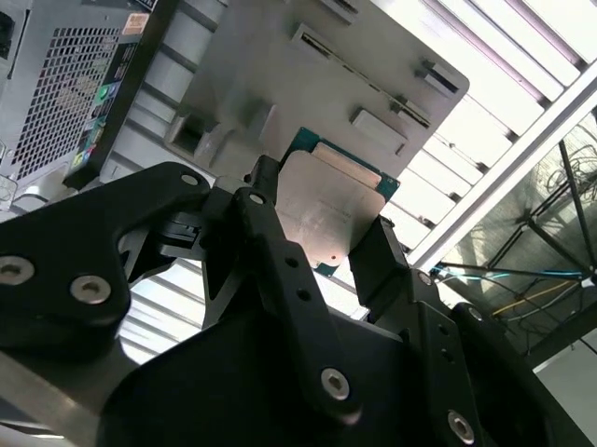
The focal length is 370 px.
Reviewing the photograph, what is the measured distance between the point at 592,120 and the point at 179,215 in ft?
4.749

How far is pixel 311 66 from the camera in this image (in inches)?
12.79

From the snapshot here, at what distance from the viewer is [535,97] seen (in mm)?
342

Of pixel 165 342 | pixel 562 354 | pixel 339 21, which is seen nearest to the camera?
pixel 339 21

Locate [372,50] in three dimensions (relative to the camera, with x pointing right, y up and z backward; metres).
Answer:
(0.066, 0.149, -0.319)

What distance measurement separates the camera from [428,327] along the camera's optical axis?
0.090 metres

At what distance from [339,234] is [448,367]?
0.248 feet

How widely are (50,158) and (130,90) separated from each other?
0.091 metres

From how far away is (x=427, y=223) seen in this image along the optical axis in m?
0.405

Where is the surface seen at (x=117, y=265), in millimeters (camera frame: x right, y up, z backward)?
(-33, -8, -68)

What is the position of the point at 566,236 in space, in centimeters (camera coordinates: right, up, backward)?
(97.5, -5.2, -132.0)

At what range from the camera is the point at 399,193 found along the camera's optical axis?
0.386 m

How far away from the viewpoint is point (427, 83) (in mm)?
328

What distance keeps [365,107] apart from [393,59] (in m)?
0.047

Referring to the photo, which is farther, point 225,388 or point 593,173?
point 593,173

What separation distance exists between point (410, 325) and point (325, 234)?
2.37 inches

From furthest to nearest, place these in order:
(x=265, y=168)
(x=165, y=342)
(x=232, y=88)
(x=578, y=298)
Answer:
(x=578, y=298) → (x=165, y=342) → (x=232, y=88) → (x=265, y=168)

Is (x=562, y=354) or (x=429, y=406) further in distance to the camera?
(x=562, y=354)

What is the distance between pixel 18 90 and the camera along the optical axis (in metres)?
0.191

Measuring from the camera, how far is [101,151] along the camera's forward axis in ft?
1.140

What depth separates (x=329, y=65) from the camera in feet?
1.064

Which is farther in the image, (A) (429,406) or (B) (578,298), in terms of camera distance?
(B) (578,298)

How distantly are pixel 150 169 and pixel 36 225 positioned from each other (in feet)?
0.123
